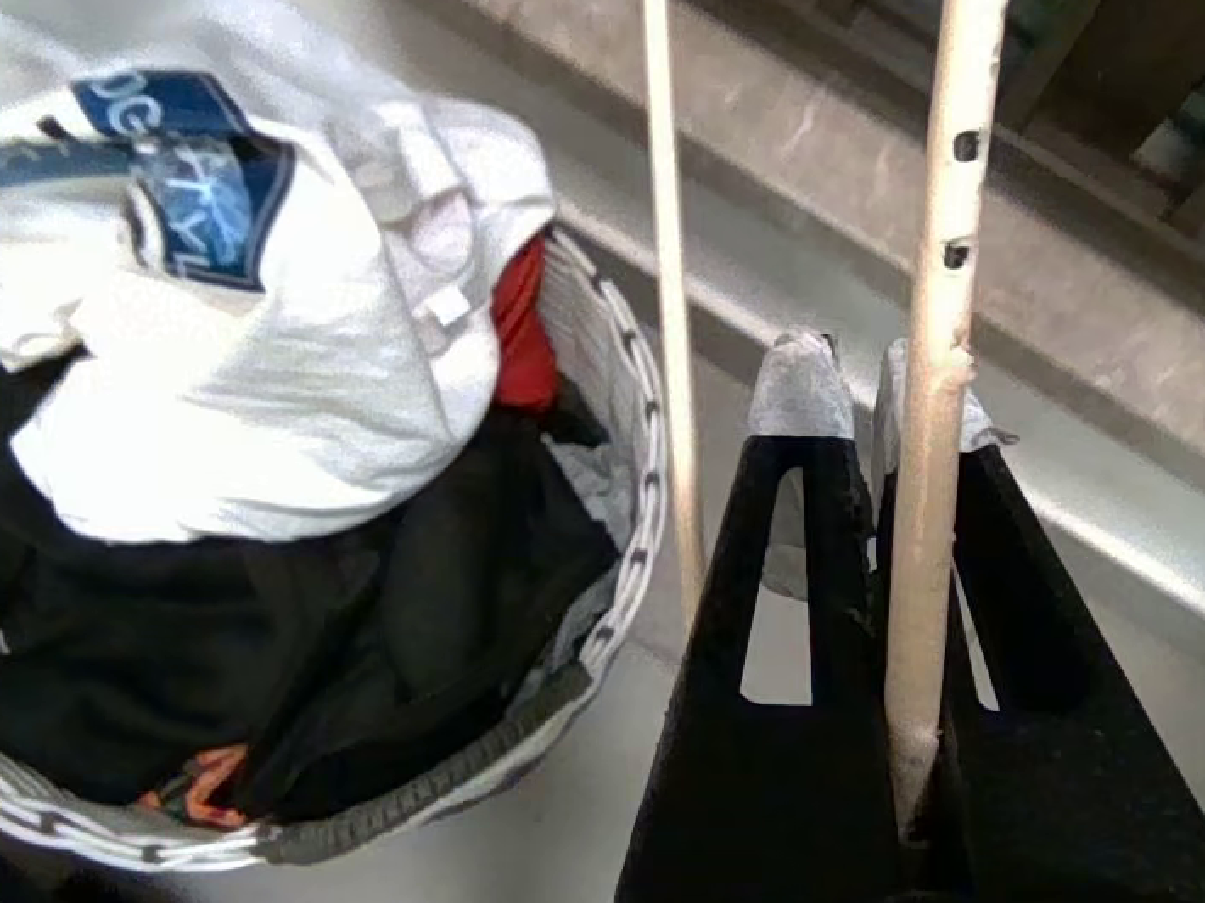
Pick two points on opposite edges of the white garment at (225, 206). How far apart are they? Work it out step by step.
Real size ≈ 24.7 cm
Edge pixels: (60, 517), (320, 30)
Size in pixels = √((320 - 60)² + (517 - 30)²) = 552 px
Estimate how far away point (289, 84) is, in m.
0.470
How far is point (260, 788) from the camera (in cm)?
45.5
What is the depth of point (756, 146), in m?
0.686
